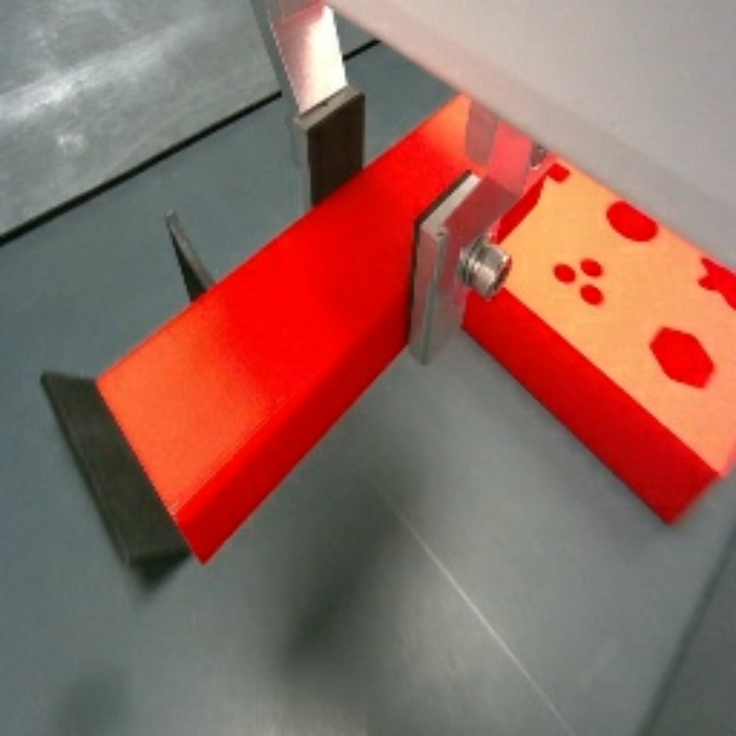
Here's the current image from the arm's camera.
Query: depth of the board at pixel column 619, row 360
(A) 26.3 centimeters (B) 12.3 centimeters (C) 56.3 centimeters
Result: A
Query: What's the distance between the spot at column 125, row 478 and the board at pixel column 619, row 360?
(A) 29.3 centimeters (B) 18.9 centimeters
Result: A
Query: how much farther is the spot at column 125, row 478 compared to the spot at column 317, row 375
(A) 1.9 centimeters (B) 7.1 centimeters (C) 13.6 centimeters (D) 3.7 centimeters
Result: C
Query: how far past the spot at column 263, row 306 is the spot at column 211, row 119, depth-wise
(A) 32.9 centimeters (B) 22.7 centimeters
Result: A
